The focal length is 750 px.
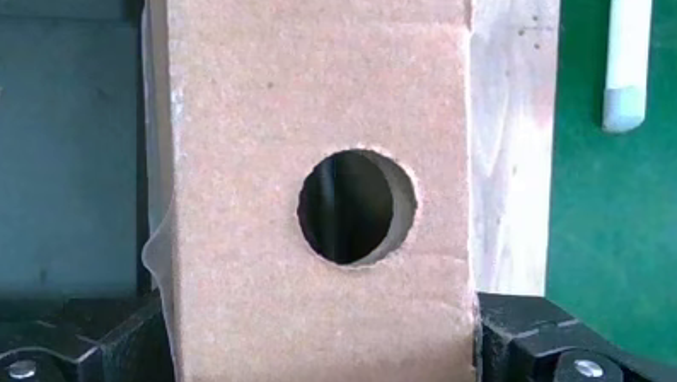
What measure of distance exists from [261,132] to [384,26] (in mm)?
27

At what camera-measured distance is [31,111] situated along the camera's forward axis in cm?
43.1

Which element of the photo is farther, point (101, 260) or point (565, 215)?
point (565, 215)

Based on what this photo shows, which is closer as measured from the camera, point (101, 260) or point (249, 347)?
point (249, 347)

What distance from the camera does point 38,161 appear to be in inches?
17.10

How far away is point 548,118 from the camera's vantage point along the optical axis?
1.17m

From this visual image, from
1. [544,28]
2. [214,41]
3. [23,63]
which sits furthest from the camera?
[544,28]

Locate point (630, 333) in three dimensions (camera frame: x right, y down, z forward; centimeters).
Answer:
(47.6, 23.6, 125.4)

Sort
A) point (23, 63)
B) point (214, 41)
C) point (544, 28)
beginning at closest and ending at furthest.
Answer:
1. point (214, 41)
2. point (23, 63)
3. point (544, 28)

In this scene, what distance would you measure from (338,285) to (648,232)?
122.7 cm

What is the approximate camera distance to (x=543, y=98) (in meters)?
1.16

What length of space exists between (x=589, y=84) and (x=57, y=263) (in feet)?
3.12

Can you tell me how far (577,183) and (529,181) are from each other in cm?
8.7

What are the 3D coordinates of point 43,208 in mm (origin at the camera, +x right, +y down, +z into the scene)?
(-180, 11, 438)

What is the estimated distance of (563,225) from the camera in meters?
1.20

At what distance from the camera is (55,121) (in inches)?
17.11

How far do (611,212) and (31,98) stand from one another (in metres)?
1.01

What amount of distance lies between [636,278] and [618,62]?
0.35 metres

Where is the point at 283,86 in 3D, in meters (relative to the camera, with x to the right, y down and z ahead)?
(-0.009, -0.017, 0.122)

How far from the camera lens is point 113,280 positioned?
17.87 inches

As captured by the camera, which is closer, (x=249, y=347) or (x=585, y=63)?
(x=249, y=347)

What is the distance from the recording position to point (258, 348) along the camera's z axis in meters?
0.12

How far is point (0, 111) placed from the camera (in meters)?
0.43
